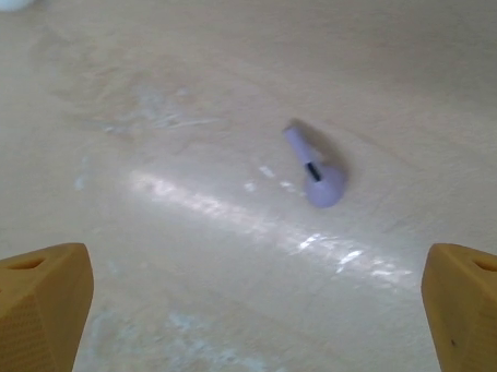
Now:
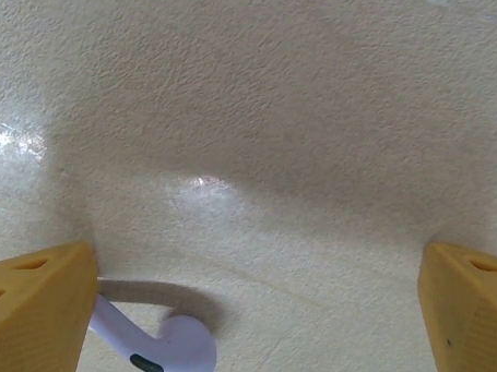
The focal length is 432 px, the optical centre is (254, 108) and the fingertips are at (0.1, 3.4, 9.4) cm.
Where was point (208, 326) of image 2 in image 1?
[342, 177]
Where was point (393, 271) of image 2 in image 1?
[464, 145]
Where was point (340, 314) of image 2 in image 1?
[429, 176]
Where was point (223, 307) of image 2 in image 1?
[353, 162]
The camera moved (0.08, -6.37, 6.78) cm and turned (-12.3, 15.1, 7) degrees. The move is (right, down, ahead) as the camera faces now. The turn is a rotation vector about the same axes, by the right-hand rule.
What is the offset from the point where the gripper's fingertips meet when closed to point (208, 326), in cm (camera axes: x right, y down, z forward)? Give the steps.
Match in image 1: (342, 177)
Lens distortion: small
With the camera's turn undone = (342, 177) rotated by (12.3, -15.1, -7) degrees = (228, 79)
Disparity in y = 79 − 326 = -247 px
Pixels from centre = 79 − 108 = -29 px
Depth = (focal length × move down − pixels from centre × move ahead) ÷ disparity = (432 × (-6.37) − (-29) × 6.78) ÷ (-247) = (-2751.84 − (-196.62)) ÷ (-247) = -2555.22 ÷ (-247) = 10.3 cm
Right of the camera = (x − centre x) × depth ÷ focal length = (208 − 254) × 10.3 ÷ 432 = -1.1 cm
Down from the camera = (y − centre y) × depth ÷ focal length = (326 − 108) × 10.3 ÷ 432 = 5.2 cm
From the fingertips = (right, down, depth) − fingertips = (-1.1, 5.2, 10.3) − (0.1, 3.4, 9.4) = (-1.2, 1.8, 0.9) cm
Between the fingers? no
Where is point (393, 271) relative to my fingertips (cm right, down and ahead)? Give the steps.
Match in image 1: (464, 145)
Lens distortion: small
With the camera's turn undone = (464, 145) rotated by (12.3, -15.1, -7) degrees = (335, 35)
Disparity in y = 35 − 271 = -236 px
Pixels from centre = 35 − 108 = -73 px
Depth = (focal length × move down − pixels from centre × move ahead) ÷ disparity = (432 × (-6.37) − (-73) × 6.78) ÷ (-236) = (-2751.84 − (-494.94)) ÷ (-236) = -2256.9 ÷ (-236) = 9.6 cm
Right of the camera = (x − centre x) × depth ÷ focal length = (393 − 254) × 9.6 ÷ 432 = 3.1 cm
Down from the camera = (y − centre y) × depth ÷ focal length = (271 − 108) × 9.6 ÷ 432 = 3.6 cm
From the fingertips = (right, down, depth) − fingertips = (3.1, 3.6, 9.6) − (0.1, 3.4, 9.4) = (3.0, 0.2, 0.2) cm
Between the fingers? maybe
